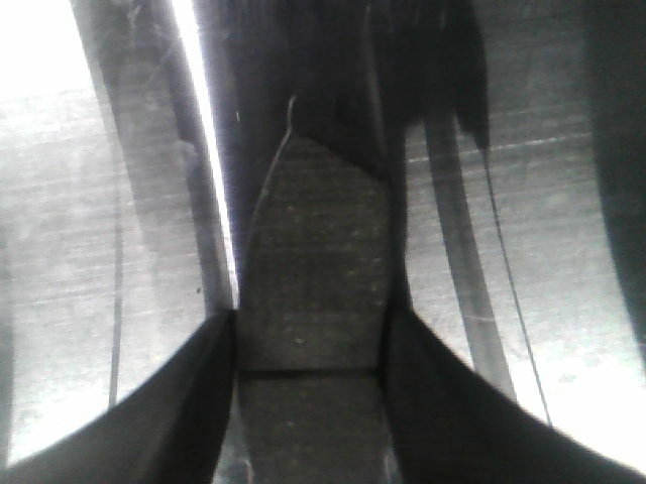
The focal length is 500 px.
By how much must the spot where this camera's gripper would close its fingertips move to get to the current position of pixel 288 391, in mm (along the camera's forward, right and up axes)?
(-8, -5, -9)

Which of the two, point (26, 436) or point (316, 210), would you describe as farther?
point (26, 436)

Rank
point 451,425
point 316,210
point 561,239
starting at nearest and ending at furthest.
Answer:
point 451,425 → point 316,210 → point 561,239

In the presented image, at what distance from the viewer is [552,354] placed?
5.04 inches

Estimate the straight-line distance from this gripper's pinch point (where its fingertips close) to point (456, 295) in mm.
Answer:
39

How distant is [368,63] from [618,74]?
62 mm

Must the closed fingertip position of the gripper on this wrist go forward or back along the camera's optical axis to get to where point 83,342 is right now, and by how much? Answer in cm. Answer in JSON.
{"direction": "forward", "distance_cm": 1.8}

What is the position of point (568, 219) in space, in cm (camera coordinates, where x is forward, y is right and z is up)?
(12.6, 6.5, 0.0)

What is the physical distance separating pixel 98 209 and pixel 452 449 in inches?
4.03

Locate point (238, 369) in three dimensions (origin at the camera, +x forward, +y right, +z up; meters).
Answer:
(0.111, -0.016, -0.033)

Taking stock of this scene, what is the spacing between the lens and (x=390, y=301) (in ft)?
0.363

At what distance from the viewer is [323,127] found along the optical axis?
11.0 cm

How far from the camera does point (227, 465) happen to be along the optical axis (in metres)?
0.132

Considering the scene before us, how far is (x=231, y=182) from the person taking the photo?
116mm

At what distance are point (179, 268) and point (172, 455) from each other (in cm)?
6.4

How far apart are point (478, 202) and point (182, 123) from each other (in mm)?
75

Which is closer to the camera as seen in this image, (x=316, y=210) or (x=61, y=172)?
(x=316, y=210)

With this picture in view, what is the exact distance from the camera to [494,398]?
79 millimetres

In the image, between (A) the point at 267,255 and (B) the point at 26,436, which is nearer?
(A) the point at 267,255

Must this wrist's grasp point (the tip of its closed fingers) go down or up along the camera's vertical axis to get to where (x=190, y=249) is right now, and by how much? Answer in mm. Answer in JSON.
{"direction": "up", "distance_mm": 23}

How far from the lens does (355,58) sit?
0.109m

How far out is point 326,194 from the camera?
106 millimetres

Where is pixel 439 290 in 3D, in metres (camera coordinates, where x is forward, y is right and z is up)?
(0.127, 0.033, -0.018)

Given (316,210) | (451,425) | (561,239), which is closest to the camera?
(451,425)

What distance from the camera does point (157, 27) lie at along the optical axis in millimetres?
108

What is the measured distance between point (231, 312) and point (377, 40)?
6.9cm

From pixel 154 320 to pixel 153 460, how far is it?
76 millimetres
